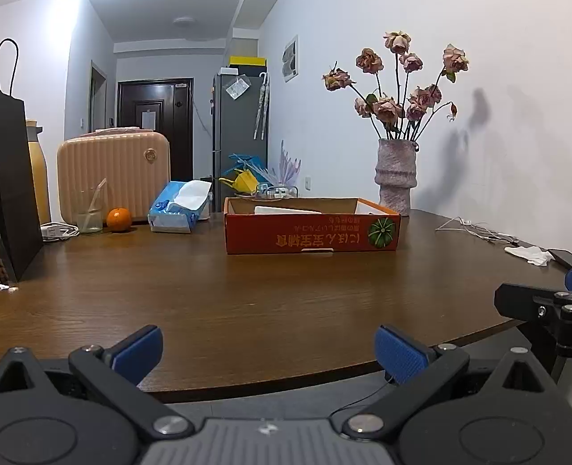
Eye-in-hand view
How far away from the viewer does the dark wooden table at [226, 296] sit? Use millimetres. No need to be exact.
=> 409 millimetres
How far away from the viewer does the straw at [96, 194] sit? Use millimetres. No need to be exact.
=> 727 millimetres
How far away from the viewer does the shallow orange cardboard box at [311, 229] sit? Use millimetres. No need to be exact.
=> 589 millimetres
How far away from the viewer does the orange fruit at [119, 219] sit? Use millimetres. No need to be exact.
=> 717 millimetres
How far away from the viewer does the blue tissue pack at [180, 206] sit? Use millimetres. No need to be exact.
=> 696 millimetres
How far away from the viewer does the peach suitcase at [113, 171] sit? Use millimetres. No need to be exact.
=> 755 millimetres
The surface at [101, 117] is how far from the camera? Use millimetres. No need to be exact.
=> 3805 millimetres
